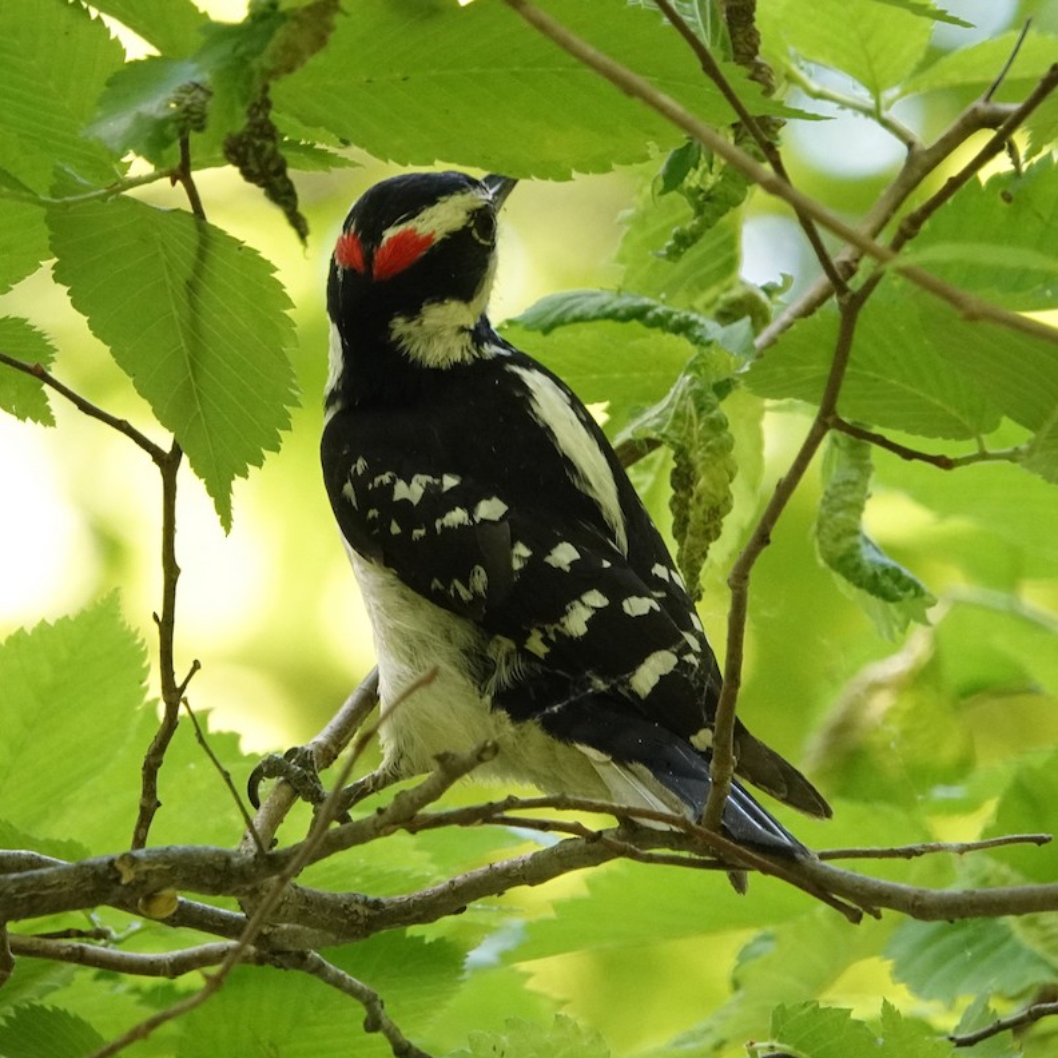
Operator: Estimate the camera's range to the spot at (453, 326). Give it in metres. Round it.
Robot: 0.60
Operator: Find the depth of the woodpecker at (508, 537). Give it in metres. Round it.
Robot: 0.54
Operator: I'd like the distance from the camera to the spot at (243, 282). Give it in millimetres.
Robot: 401
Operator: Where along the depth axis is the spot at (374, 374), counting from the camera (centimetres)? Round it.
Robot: 60
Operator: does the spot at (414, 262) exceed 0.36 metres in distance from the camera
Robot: yes
